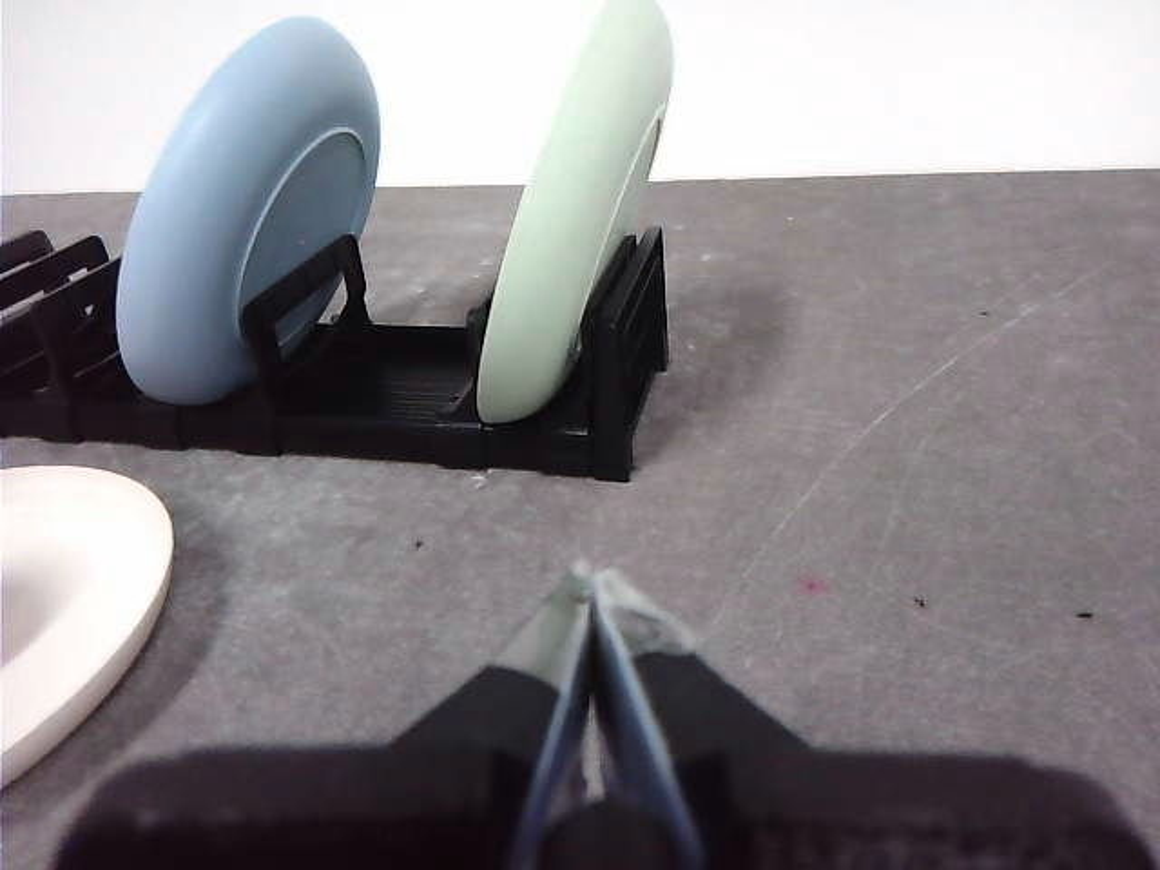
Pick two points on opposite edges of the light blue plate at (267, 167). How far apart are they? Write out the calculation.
True span ≈ 18.0 cm
Opposite edges: (127, 370), (357, 56)
Span in pixels = √((357 − 127)² + (370 − 56)²) = 389 px
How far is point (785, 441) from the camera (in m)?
0.383
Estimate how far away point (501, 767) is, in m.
0.060
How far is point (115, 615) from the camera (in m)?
0.300
